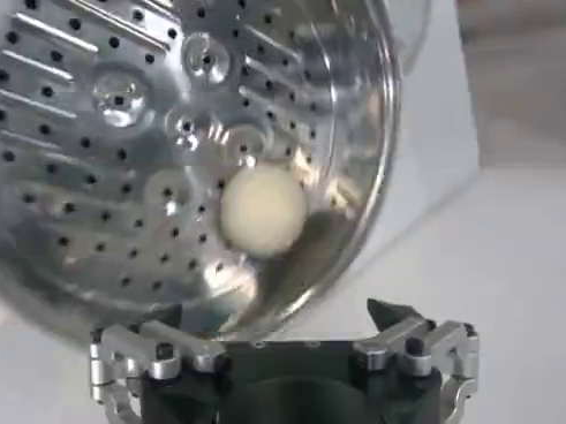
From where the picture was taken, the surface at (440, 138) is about 68.3 centimeters away.
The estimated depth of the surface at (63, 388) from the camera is 39.7 centimeters.
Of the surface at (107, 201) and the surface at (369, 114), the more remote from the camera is the surface at (369, 114).
